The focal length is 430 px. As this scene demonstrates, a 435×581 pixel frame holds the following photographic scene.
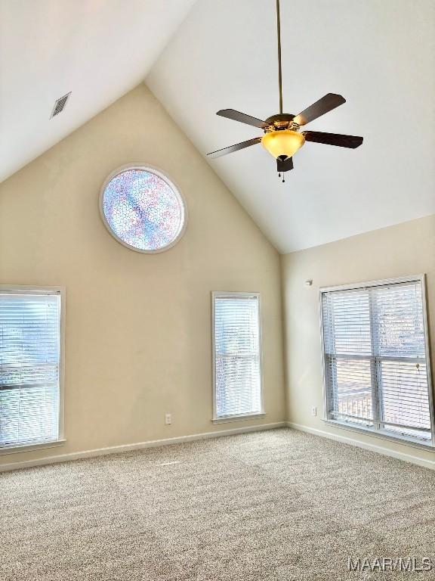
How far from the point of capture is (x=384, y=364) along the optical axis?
4.77 meters

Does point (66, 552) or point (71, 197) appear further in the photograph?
point (71, 197)

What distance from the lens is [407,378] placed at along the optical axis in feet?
14.8

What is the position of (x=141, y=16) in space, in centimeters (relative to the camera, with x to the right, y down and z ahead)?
(-61, -221, 346)

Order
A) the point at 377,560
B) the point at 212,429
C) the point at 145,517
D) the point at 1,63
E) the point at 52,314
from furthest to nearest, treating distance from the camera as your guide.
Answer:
1. the point at 212,429
2. the point at 52,314
3. the point at 145,517
4. the point at 377,560
5. the point at 1,63

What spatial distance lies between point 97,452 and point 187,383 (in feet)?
4.34

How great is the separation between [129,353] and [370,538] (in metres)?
3.18

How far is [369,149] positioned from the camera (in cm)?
418

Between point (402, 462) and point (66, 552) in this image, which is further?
point (402, 462)

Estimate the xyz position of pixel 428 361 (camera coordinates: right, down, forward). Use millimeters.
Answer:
(2107, 705, 4285)

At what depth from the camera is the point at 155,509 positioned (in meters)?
3.43

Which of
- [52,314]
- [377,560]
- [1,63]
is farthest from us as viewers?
[52,314]

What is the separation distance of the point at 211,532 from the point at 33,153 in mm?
3973

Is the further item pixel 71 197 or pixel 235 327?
pixel 235 327

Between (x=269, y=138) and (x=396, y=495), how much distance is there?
3049mm

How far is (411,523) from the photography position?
121 inches

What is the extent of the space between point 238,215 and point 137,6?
10.5 ft

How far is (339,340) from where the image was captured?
5363 mm

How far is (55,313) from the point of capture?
187 inches

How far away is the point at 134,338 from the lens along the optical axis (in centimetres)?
515

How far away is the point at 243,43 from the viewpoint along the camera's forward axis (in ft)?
13.6

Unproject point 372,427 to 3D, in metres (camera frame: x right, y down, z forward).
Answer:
(1.76, 1.55, 4.86)

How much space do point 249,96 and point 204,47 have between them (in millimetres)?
676
